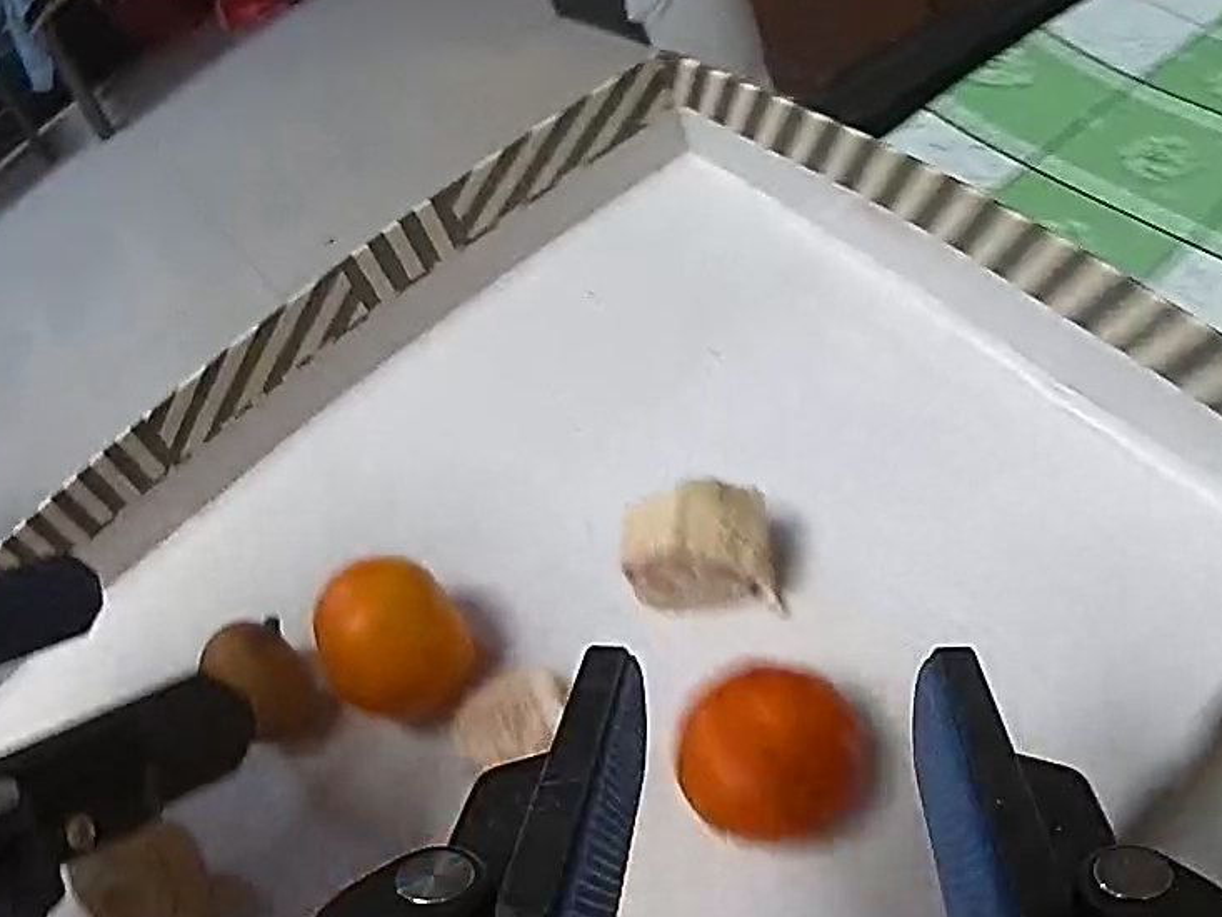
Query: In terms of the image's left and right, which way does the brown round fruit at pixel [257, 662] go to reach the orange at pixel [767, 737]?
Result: right
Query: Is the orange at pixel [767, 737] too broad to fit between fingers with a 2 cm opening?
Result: yes
